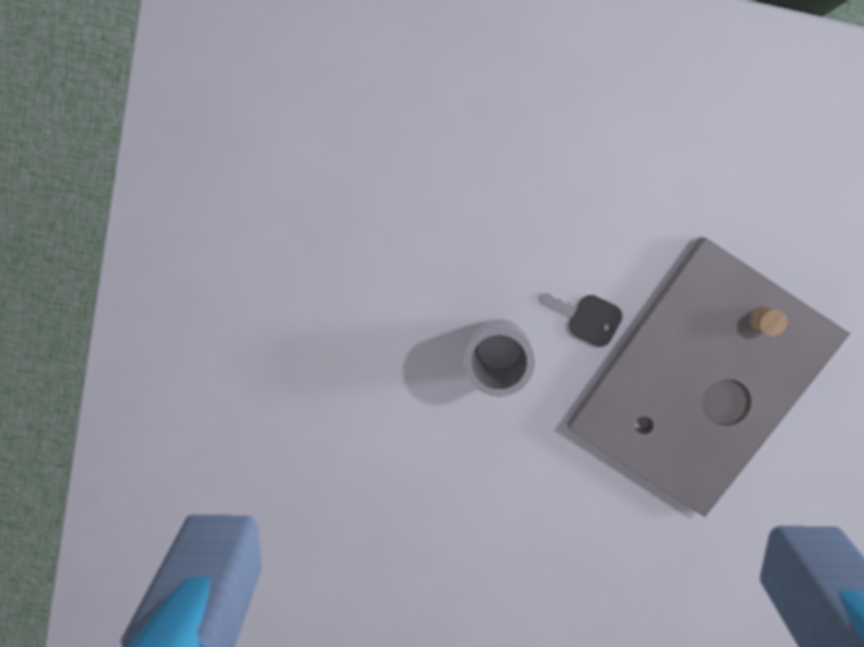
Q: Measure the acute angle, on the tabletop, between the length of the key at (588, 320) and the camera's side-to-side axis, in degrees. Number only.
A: 25
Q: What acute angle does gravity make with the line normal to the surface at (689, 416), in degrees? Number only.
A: 0
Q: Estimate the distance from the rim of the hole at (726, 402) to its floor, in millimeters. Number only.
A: 5
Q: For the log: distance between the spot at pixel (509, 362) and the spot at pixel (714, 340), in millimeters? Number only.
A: 110
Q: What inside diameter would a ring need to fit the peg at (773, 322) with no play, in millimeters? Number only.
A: 13
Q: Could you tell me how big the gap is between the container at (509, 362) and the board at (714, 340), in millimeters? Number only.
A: 40
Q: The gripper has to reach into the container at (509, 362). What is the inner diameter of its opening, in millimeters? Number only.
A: 28
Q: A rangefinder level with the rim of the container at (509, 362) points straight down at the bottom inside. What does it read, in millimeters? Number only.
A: 48
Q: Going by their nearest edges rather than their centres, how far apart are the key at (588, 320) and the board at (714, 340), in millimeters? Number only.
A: 7
